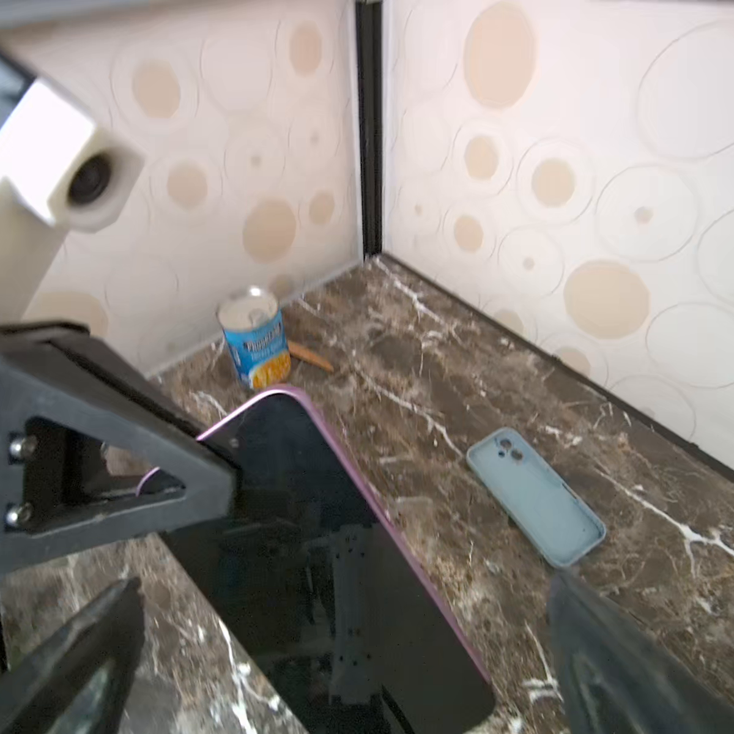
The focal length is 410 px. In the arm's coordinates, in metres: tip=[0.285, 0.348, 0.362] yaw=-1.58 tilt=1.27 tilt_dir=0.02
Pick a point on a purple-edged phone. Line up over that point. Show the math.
Purple-edged phone: at (306, 572)
Going straight down, the gripper lands at: (354, 674)
Error right in the picture ~ -0.015 m
Error up in the picture ~ 0.024 m
Picture right, in the arm's axes = (cos(yaw), sin(yaw)) = (cos(-1.58), sin(-1.58)) = (-0.009, -1.000)
Picture up, in the arm's axes = (-sin(yaw), cos(yaw)) = (1.000, -0.009)
Move = error right * picture right + error up * picture up = -0.015 * (-0.009, -1.000) + 0.024 * (1.000, -0.009) = (0.024, 0.015) m
New position = tip + move = (0.285, 0.348) + (0.024, 0.015) = (0.309, 0.363) m
Distance to move = sqrt(0.024**2 + 0.015**2) = 0.028 m
Already lined up (within 0.02 m)? 0.028 >= 0.02, so no
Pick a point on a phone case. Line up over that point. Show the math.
Phone case: at (550, 513)
Going straight down, the gripper lands at: (354, 674)
Error right in the picture ~ 0.207 m
Error up in the picture ~ 0.185 m
Picture right, in the arm's axes = (cos(yaw), sin(yaw)) = (cos(-1.58), sin(-1.58)) = (-0.009, -1.000)
Picture up, in the arm's axes = (-sin(yaw), cos(yaw)) = (1.000, -0.009)
Move = error right * picture right + error up * picture up = 0.207 * (-0.009, -1.000) + 0.185 * (1.000, -0.009) = (0.183, -0.209) m
New position = tip + move = (0.285, 0.348) + (0.183, -0.209) = (0.468, 0.139) m
Distance to move = sqrt(0.183**2 + (-0.209)**2) = 0.278 m
Already lined up (within 0.02 m)? 0.278 >= 0.02, so no
